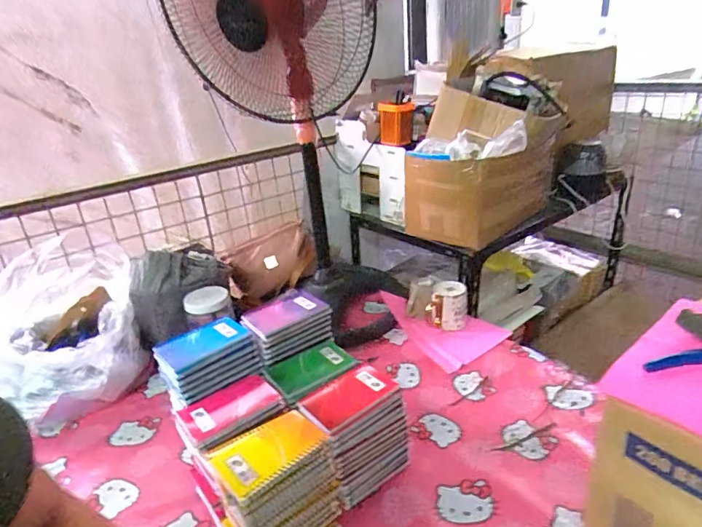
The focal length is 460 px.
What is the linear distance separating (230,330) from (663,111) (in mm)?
1562

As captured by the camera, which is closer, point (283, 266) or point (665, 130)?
point (283, 266)

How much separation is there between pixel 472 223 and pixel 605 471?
2.221 ft

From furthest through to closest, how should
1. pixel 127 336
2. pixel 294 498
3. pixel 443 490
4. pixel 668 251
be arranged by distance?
pixel 668 251 > pixel 127 336 > pixel 443 490 > pixel 294 498

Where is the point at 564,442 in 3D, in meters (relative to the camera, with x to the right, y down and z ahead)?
(0.352, 0.296, 0.765)

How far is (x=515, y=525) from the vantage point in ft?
2.123

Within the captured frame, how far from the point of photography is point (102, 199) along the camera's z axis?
3.414 feet

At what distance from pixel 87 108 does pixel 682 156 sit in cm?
208.6

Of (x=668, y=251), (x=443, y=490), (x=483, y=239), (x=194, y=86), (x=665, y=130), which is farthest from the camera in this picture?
(x=194, y=86)

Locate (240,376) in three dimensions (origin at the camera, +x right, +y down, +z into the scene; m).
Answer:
(-0.178, 0.182, 0.744)

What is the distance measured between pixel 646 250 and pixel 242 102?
57.95 inches

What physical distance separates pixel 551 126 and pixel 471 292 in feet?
1.461

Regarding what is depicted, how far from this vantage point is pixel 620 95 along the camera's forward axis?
1.549 m

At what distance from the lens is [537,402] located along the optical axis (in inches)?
33.79

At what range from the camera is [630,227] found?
164.8 centimetres

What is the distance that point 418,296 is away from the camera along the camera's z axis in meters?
1.128

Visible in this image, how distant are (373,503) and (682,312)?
1.597 feet

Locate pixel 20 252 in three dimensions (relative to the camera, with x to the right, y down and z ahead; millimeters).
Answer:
(-689, -22, 965)

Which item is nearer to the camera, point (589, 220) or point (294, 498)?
point (294, 498)

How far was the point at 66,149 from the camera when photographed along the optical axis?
5.622 ft

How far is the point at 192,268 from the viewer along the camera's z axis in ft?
3.502

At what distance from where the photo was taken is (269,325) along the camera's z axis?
0.776 meters

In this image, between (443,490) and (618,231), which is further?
(618,231)
